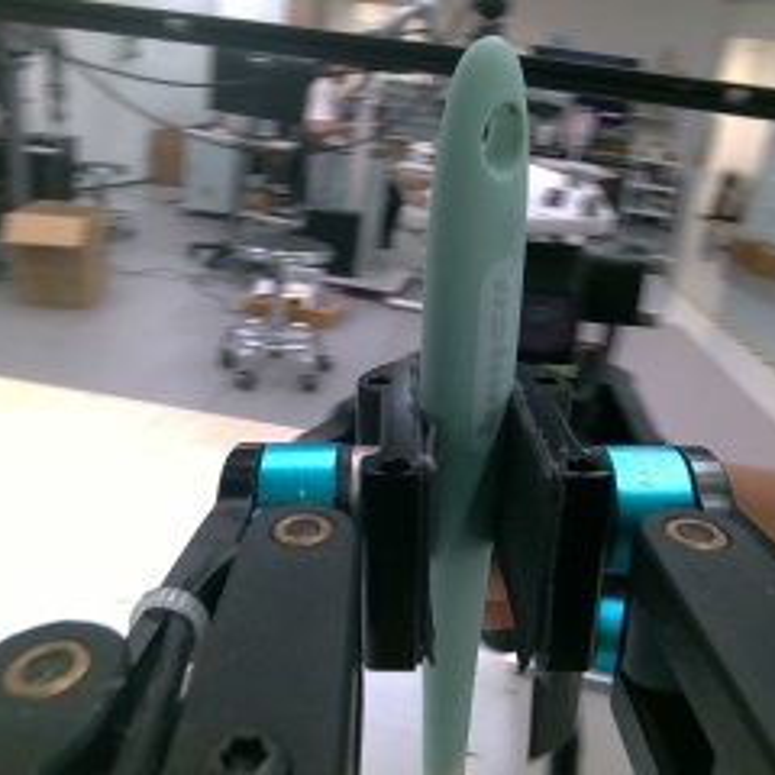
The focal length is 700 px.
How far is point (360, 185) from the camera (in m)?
3.67
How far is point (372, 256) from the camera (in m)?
3.68
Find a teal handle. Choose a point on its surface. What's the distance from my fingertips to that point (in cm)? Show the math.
Where the fingertips would meet: pixel (447, 433), depth ≈ 11.4 cm
Teal handle: pixel (463, 360), depth ≈ 9.3 cm
Forward = object depth − fingertip depth = 9.3 − 11.4 = -2.1 cm
Right of the fingertips ≈ 0.0 cm
Down from the fingertips ≈ -1.1 cm
Distance = √(forward² + right² + down²) = √((-2.1)² + 0.0² + (-1.1)²) = 2.4 cm
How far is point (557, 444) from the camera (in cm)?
8.4
